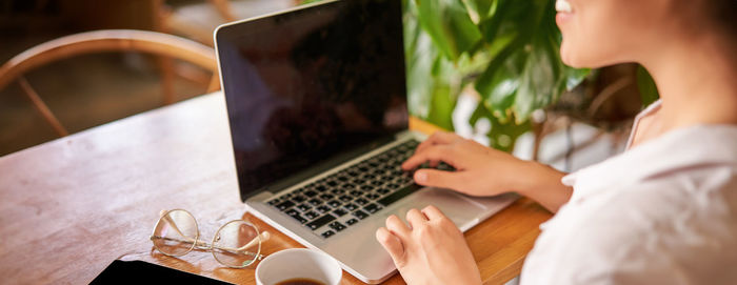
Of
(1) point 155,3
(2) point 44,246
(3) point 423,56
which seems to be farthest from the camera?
(1) point 155,3

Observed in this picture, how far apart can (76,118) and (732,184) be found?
3.04 m

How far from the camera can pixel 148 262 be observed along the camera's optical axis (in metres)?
0.81

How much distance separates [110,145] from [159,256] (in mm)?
389

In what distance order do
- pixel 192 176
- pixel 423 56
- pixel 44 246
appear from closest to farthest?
pixel 44 246
pixel 192 176
pixel 423 56

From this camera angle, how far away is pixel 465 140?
3.34 feet

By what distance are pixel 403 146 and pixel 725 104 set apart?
2.06 feet

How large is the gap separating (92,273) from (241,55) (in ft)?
1.16

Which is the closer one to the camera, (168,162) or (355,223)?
(355,223)

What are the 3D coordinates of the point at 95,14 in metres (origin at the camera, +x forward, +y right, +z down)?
(3.41, -1.55, -0.73)

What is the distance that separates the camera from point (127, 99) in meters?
3.20

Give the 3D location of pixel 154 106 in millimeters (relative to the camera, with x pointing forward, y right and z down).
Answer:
(3117, -1109, -185)

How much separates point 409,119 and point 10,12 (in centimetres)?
344

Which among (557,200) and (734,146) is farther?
(557,200)

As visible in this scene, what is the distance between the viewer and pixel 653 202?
495 mm

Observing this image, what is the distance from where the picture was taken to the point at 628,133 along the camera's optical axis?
2104mm

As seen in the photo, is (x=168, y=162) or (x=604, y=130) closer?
(x=168, y=162)

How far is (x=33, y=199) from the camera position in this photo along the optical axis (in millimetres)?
961

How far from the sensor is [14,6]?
3.67m

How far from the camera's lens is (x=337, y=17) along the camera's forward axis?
950mm

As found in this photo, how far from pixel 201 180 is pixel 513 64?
65cm

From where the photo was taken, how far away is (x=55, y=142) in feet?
3.68

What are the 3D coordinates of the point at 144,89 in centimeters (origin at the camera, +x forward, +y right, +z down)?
(331, -123, -29)
